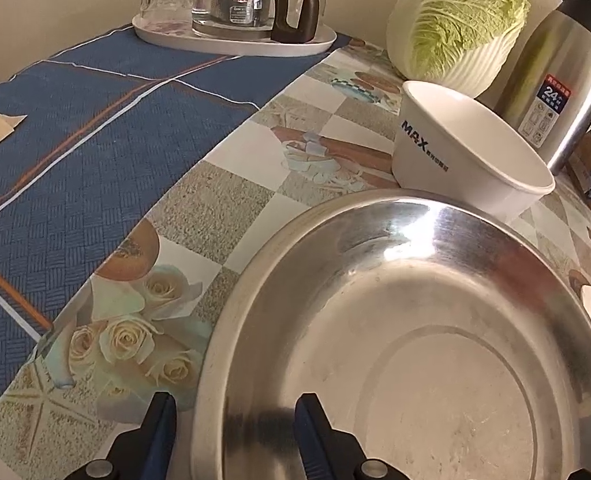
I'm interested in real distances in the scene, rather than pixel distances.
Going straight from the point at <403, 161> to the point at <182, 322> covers 16.7 centimeters.
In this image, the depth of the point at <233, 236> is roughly 16.7 centimeters.
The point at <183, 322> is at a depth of 13.2 centimeters.
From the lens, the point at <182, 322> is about 13.2 centimeters away.
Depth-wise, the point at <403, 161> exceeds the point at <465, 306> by 4.3 centimeters.
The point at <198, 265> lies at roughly 15.2 centimeters from the camera.
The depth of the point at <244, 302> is 11.1 centimeters.
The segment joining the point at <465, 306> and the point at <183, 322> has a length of 14.4 centimeters.
